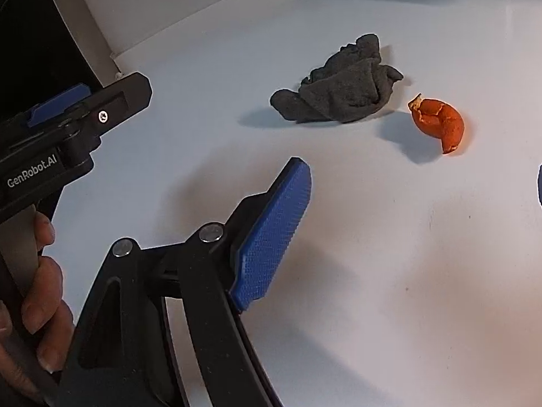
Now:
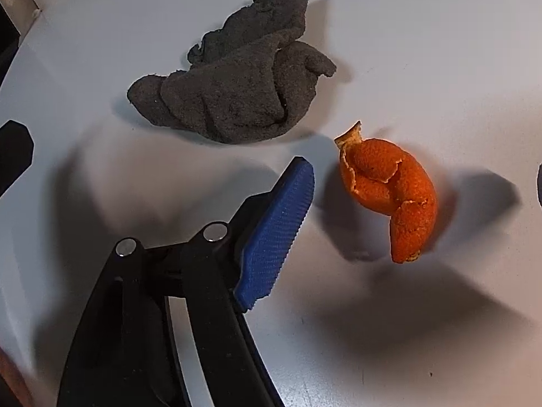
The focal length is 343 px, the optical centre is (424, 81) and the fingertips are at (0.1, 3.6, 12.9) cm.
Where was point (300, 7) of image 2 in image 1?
[376, 48]
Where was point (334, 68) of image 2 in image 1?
[402, 76]
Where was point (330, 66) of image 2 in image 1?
[399, 74]
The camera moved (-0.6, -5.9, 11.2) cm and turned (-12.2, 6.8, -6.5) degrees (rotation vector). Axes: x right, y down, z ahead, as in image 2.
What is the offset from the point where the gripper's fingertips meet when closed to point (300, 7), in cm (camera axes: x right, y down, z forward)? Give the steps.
Same point in image 1: (376, 48)
Lens distortion: too large to triangulate
Depth by eye ≈ 16.2 cm
Right of the camera ≈ -6.3 cm
Down from the camera ≈ -3.7 cm
From the fingertips = (right, down, depth) − fingertips = (-6.3, -3.7, 16.2) − (0.1, 3.6, 12.9) = (-6.4, -7.3, 3.3) cm
Between the fingers? no
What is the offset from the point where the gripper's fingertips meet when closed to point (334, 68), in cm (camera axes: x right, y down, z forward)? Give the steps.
Same point in image 1: (402, 76)
Lens distortion: small
Corrected for the turn = (402, 76) rotated by (12.2, -6.8, 6.5) degrees = (364, -4)
Shift in y = -4 − 68 = -72 px
Pixels from centre = -4 − 81 = -85 px
Depth = (focal length × move down − pixels from centre × move ahead) / shift = (343 × (-5.9) − (-85) × 11.2) / (-72) = (-2023.7 − (-952)) / (-72) = -1071.7 / (-72) = 14.9 cm
Right of the camera = (x − centre x) × depth / focal length = (334 − 424) × 14.9 / 343 = -3.9 cm
Down from the camera = (y − centre y) × depth / focal length = (68 − 81) × 14.9 / 343 = -0.6 cm
From the fingertips = (right, down, depth) − fingertips = (-3.9, -0.6, 14.9) − (0.1, 3.6, 12.9) = (-4.0, -4.2, 2.0) cm
Between the fingers? no
